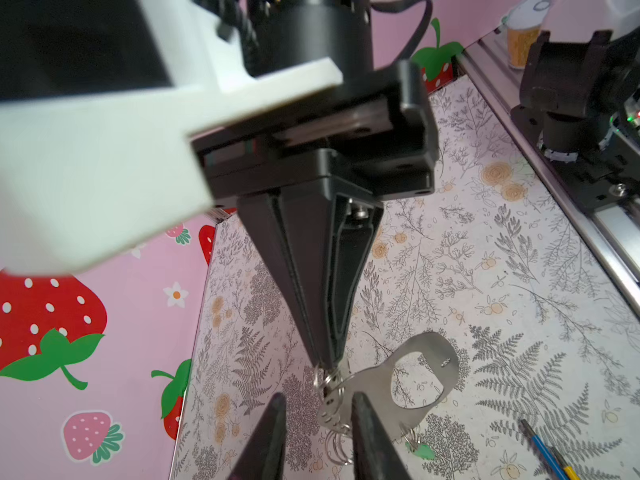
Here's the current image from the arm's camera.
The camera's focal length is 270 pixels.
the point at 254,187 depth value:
10.5 cm.
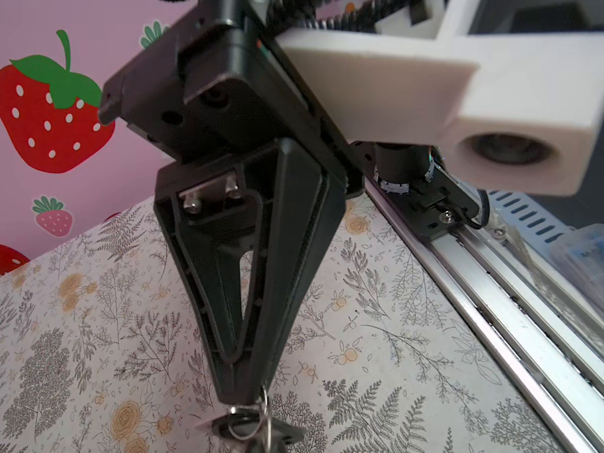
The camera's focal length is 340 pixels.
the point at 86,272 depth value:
53.2 cm.
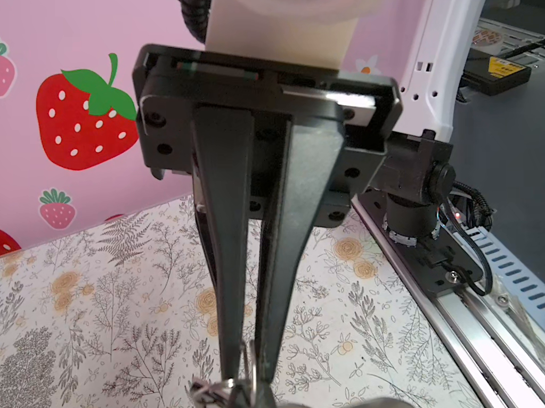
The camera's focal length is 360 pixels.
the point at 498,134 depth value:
61.8 cm.
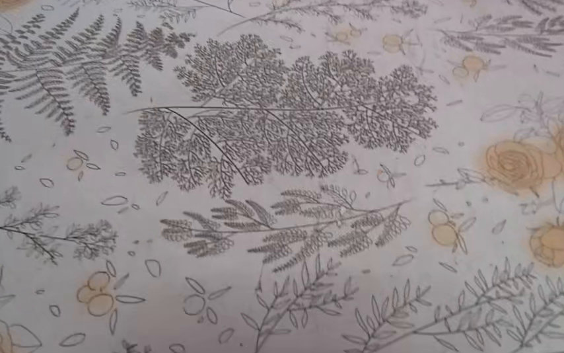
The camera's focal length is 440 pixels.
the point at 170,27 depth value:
27.8 cm.
